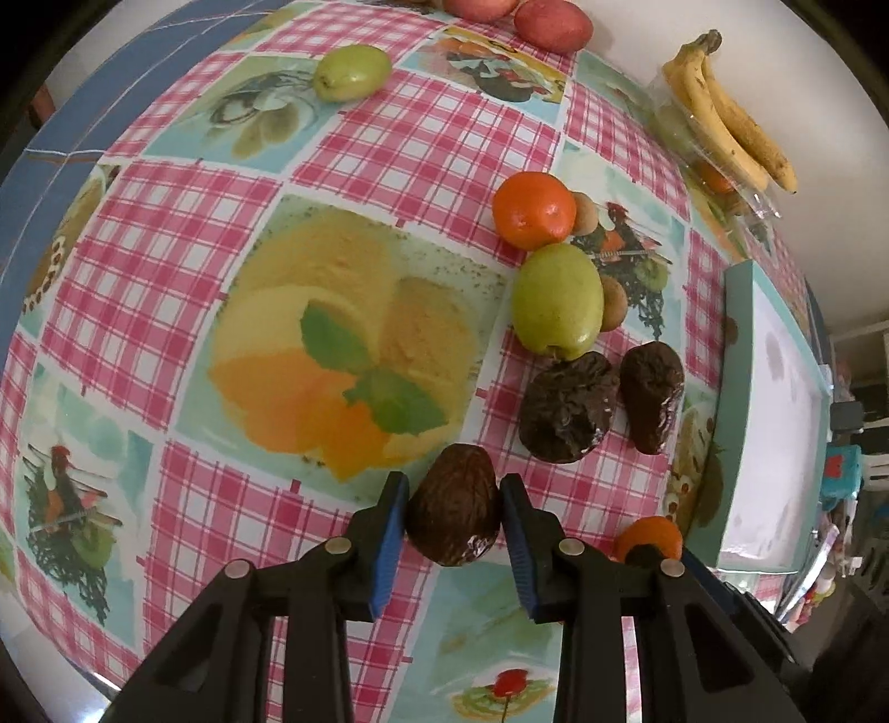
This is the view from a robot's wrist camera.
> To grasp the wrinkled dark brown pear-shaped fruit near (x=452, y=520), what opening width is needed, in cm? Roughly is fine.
3cm, roughly.
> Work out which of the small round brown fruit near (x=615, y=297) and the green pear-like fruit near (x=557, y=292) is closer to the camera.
Closer: the green pear-like fruit
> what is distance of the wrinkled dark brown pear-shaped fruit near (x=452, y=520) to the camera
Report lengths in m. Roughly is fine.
I'd say 0.11m.
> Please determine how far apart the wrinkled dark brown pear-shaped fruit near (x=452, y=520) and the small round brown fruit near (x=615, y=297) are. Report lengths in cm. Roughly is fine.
The distance is about 12cm.
